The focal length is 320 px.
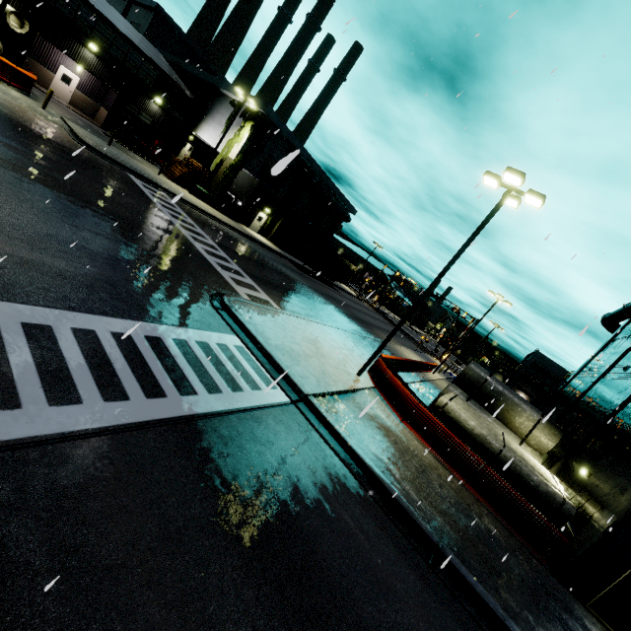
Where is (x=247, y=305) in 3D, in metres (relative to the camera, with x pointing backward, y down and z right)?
(-12.59, -0.41, -2.70)

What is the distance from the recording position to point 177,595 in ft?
11.3

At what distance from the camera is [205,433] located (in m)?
5.71

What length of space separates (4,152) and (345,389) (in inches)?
559

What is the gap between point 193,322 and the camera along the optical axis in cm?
899

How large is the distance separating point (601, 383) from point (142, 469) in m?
27.7

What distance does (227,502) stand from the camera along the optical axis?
4797 millimetres

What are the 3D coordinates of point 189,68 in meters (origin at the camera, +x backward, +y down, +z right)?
(-35.19, -27.55, -14.02)

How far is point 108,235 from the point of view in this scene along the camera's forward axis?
408 inches

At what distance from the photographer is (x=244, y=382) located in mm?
8031

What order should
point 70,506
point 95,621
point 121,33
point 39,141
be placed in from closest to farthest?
point 95,621 < point 70,506 < point 39,141 < point 121,33

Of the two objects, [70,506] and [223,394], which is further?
[223,394]

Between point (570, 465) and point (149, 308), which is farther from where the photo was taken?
point (570, 465)

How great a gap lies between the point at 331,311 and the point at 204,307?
1699cm

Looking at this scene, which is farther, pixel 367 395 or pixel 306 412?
pixel 367 395

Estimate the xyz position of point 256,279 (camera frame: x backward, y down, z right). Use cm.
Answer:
(-1867, -213, -347)

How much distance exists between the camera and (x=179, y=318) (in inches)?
341

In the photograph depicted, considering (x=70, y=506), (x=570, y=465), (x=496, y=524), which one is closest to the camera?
(x=70, y=506)

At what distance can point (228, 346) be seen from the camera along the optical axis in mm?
9125

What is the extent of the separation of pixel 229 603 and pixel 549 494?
40.8 ft

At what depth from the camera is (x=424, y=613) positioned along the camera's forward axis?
5.43m

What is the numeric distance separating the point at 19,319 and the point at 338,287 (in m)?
45.8

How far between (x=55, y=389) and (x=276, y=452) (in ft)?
13.0
